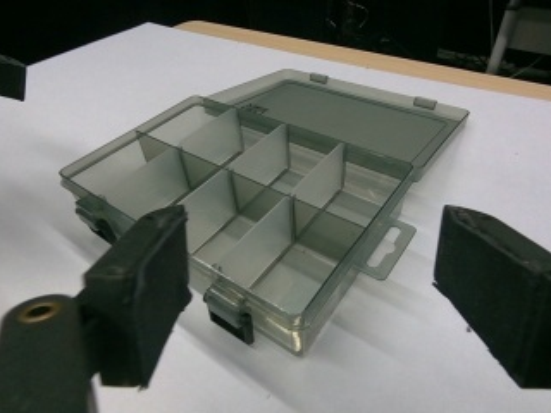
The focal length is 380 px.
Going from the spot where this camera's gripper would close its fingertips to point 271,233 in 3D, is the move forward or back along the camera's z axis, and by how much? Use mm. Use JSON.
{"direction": "forward", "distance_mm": 102}

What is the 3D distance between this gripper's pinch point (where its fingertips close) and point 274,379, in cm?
10.4

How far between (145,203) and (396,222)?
163mm

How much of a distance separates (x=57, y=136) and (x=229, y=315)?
0.970 feet

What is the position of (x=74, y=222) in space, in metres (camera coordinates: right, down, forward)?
(-0.146, 0.012, 0.274)

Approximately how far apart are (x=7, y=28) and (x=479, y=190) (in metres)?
1.126

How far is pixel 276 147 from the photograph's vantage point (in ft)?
0.910

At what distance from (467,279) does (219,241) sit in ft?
0.598

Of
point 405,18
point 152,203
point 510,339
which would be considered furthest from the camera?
point 405,18

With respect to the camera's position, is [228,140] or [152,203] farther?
[228,140]

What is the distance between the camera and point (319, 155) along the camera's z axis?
275 millimetres

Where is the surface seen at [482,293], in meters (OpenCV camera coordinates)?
(0.046, 0.019, 0.081)

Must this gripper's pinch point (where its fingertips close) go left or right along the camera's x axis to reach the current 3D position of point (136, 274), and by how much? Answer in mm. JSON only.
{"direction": "left", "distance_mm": 34}

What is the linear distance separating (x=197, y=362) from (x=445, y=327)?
0.425 ft

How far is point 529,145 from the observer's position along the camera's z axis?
0.302m

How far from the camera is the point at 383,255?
0.650ft

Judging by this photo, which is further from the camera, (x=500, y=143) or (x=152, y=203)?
(x=500, y=143)

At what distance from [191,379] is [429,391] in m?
0.113

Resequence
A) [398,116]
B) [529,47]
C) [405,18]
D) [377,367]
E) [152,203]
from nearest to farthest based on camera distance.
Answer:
[377,367]
[152,203]
[398,116]
[529,47]
[405,18]

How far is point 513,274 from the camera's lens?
72mm

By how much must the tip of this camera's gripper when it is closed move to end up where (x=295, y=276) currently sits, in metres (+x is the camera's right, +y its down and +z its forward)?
(0.002, 0.035, 0.112)

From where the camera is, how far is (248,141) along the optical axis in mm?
315

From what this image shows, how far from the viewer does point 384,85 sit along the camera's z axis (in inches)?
15.83

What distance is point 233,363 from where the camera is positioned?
188 mm

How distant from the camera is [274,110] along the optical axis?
1.193 feet

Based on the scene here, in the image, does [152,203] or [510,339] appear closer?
[510,339]

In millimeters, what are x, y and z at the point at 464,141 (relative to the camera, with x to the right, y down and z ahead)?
(160, -55, 314)
